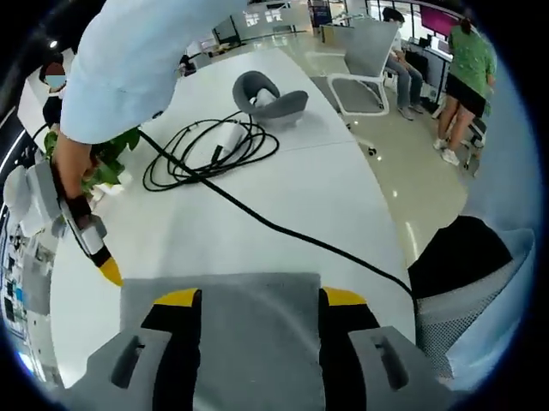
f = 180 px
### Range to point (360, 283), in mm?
175mm

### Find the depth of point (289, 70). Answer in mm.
533mm

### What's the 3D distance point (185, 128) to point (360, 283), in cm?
52.4cm

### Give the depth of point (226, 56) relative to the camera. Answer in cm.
346.8cm

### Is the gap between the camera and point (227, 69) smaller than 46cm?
no

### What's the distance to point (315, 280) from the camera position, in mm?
189mm

